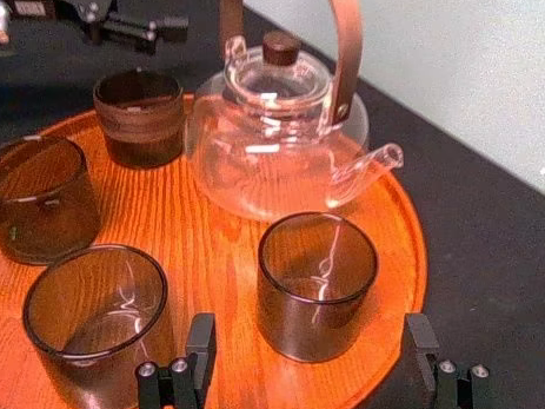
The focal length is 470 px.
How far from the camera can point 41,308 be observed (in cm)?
23.4

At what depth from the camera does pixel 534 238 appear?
1.175 feet

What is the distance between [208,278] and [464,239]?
19.7cm

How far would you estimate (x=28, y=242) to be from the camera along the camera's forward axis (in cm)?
29.6

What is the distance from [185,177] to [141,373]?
246 millimetres

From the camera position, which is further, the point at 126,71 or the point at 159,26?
the point at 126,71

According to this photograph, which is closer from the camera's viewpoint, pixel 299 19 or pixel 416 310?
pixel 416 310

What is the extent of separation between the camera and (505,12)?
0.384 m

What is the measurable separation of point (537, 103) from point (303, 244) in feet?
0.850

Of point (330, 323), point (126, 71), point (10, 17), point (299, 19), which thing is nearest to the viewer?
point (330, 323)

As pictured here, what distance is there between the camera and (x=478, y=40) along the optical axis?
41.5 cm

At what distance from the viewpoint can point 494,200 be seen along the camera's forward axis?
1.283 feet

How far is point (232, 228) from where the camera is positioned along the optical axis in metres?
0.347

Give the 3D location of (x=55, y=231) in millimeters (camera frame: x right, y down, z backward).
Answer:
(-137, 17, -298)

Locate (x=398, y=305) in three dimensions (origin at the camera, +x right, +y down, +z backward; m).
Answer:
(0.082, 0.066, -0.299)

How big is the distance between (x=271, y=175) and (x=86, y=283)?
0.434 ft

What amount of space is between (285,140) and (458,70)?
23.7 cm

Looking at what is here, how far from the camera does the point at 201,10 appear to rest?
27.08 inches

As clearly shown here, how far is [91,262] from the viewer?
9.87 inches

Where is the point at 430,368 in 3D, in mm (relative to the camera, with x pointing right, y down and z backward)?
(54, 56, -157)

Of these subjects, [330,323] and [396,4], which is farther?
[396,4]

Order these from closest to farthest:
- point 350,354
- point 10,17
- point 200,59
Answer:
1. point 350,354
2. point 10,17
3. point 200,59

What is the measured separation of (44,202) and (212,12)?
1.622ft
